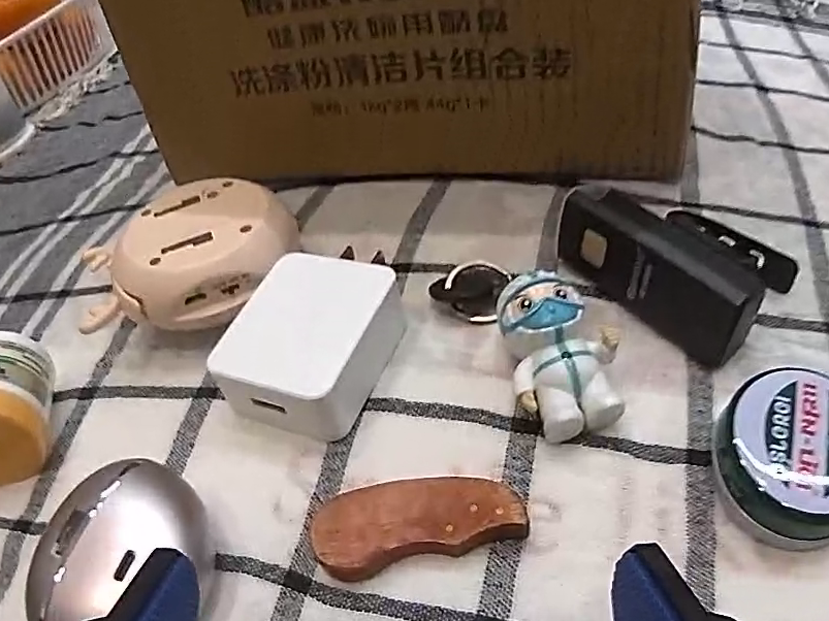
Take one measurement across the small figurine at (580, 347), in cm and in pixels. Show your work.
Actual size ≈ 3.0 cm
Endpoints: (516, 364), (619, 338)
Apparent size = √((619 − 516)² + (364 − 338)²) = 106 px
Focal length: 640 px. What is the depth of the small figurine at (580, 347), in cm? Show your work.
Depth = focal length × actual size / apparent size = 640 × 3.0 / 106 = 18.1 cm
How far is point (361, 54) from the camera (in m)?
0.211
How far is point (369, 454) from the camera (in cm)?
18.4
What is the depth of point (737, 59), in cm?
30.5
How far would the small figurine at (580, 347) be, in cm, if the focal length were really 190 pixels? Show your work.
Depth = focal length × actual size / apparent size = 190 × 3.0 / 106 = 5.4 cm
